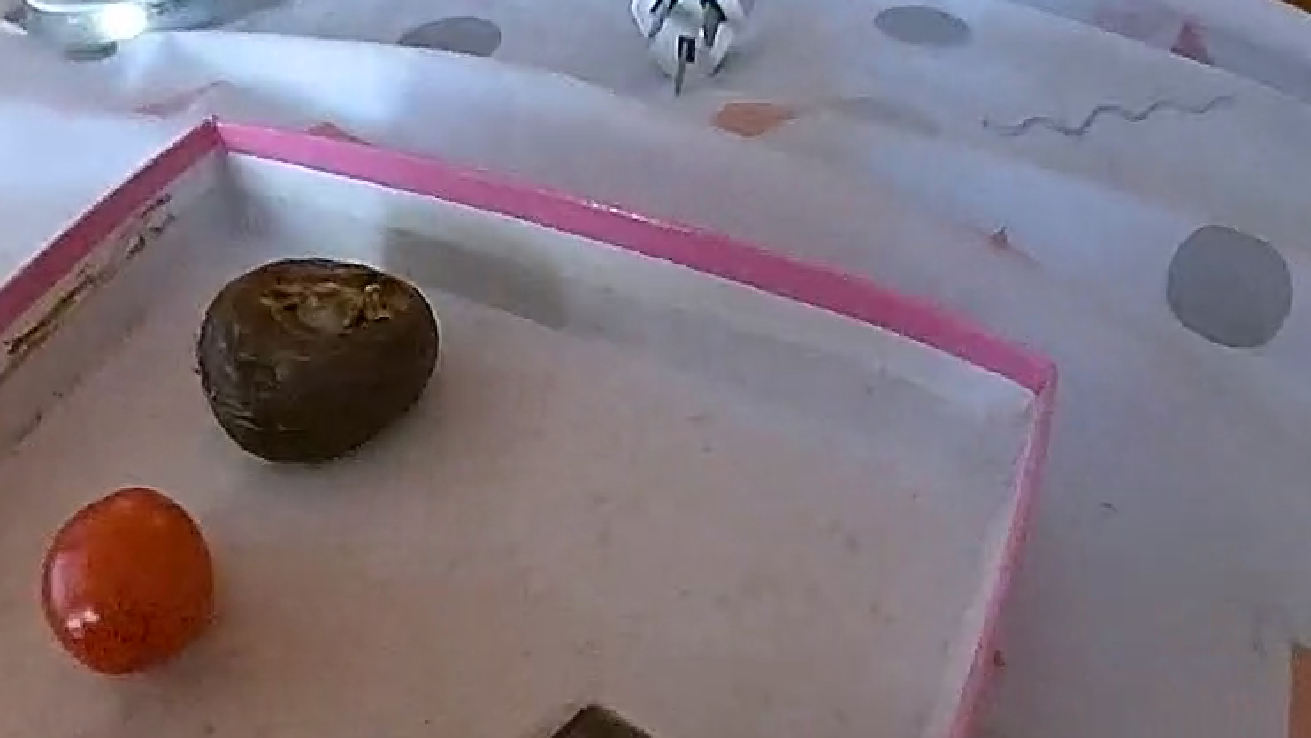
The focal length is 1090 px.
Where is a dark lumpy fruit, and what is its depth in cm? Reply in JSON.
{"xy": [306, 349], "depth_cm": 18.5}
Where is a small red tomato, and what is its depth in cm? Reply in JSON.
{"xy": [130, 574], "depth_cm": 15.7}
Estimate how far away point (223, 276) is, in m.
0.231
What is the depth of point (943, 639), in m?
0.167
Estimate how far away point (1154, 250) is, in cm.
21.7
